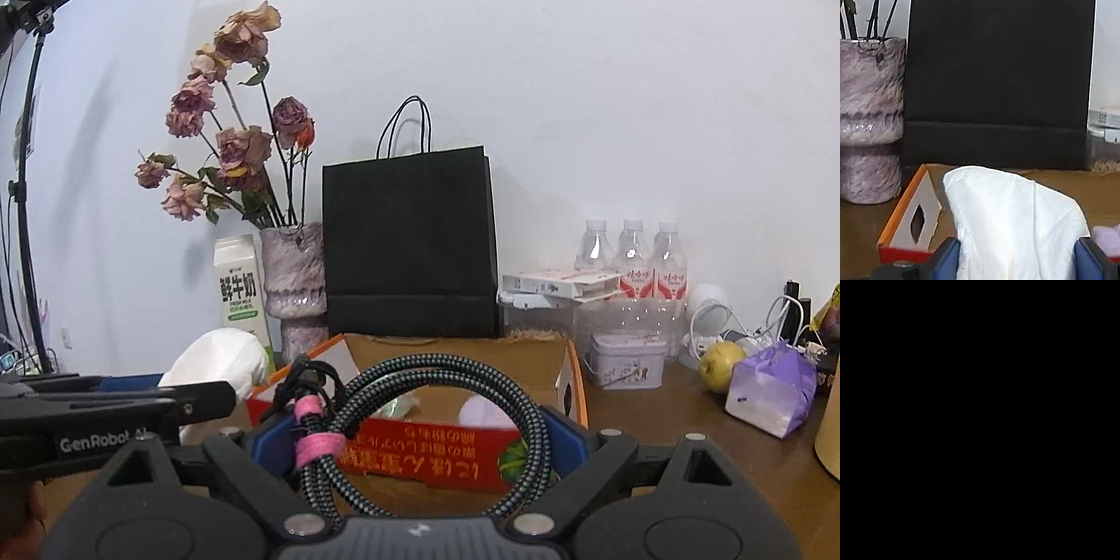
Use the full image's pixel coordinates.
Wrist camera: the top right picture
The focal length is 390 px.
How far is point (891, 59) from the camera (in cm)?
50.4
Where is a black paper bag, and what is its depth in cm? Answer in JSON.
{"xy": [1001, 74], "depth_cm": 51.6}
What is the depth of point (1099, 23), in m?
0.616
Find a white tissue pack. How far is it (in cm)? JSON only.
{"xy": [1014, 257], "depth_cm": 14.4}
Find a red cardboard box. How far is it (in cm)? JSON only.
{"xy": [912, 221], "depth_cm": 40.6}
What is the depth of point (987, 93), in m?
0.521
